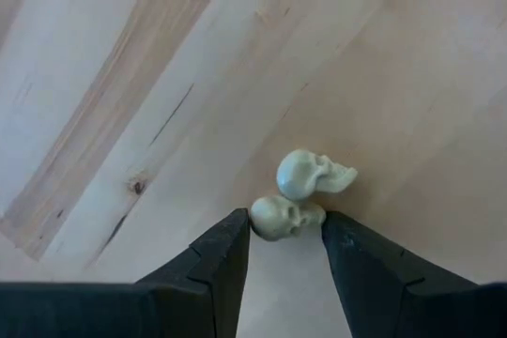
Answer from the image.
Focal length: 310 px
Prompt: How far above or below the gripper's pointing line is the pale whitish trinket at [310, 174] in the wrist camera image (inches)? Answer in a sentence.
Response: The vertical component of the pale whitish trinket at [310, 174]'s offset from the gripper axis, in the wrist image, is 0.9 in up.

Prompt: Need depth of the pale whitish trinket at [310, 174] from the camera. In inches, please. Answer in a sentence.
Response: The photo places the pale whitish trinket at [310, 174] at a depth of 3.7 in.

